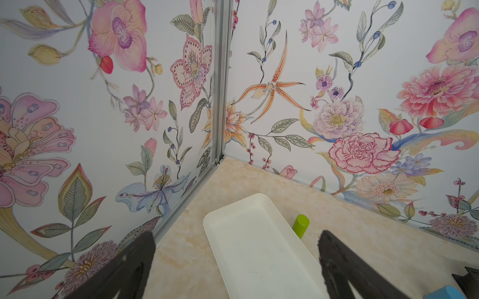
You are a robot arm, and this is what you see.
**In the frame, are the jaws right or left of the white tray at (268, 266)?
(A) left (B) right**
A

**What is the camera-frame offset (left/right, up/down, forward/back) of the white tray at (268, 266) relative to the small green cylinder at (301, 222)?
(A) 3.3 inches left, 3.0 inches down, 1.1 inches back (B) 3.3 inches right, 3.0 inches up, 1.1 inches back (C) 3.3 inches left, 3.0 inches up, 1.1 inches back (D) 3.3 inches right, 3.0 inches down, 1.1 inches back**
A

